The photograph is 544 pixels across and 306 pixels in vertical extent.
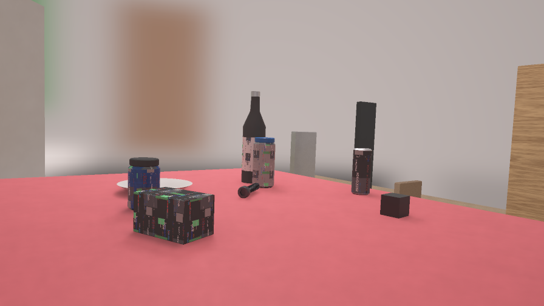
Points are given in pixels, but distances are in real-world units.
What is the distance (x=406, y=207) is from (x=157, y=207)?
0.53 m

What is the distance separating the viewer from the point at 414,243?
25.18 inches

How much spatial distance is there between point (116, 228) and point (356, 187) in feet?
2.21

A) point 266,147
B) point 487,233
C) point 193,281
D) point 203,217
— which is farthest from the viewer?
point 266,147

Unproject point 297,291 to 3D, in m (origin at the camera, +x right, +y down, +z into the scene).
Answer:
(0.029, 0.160, 0.436)

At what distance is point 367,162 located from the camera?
3.550 ft

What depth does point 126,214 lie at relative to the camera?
769 mm

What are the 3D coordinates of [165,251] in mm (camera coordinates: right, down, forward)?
(-156, 145, 554)

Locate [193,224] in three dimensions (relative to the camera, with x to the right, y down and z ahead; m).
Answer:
(-0.126, 0.115, 0.604)

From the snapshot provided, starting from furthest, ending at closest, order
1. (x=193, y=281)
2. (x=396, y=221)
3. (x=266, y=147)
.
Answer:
(x=266, y=147)
(x=396, y=221)
(x=193, y=281)

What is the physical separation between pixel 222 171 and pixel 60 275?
1.07 meters

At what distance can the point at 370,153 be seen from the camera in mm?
1084

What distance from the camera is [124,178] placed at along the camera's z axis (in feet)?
4.09

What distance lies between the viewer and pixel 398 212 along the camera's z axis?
818 mm

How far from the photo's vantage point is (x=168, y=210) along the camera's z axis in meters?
0.60

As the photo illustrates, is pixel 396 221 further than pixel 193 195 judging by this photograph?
Yes

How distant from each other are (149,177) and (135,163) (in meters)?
0.04

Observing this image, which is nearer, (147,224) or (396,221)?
(147,224)

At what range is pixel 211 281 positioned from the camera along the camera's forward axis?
456 mm

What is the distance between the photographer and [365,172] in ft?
3.55

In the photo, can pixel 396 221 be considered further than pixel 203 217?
Yes

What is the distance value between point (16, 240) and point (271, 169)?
2.290 feet

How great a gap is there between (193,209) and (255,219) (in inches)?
7.52
